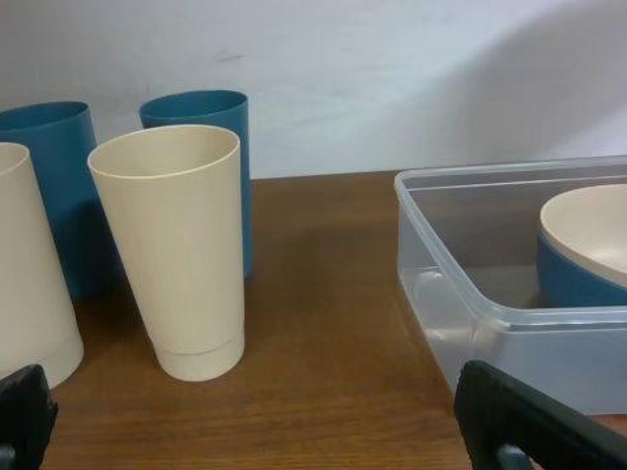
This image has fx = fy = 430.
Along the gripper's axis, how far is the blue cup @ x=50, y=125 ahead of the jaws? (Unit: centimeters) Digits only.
25.7
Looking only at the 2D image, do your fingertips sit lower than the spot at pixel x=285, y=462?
no
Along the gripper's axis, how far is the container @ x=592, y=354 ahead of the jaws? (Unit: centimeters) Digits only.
10.4
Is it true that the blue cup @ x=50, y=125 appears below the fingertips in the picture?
no
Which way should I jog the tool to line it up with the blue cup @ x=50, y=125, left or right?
left
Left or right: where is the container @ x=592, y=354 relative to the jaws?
right
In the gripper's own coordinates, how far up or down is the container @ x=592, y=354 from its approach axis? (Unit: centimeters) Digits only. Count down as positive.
8.4
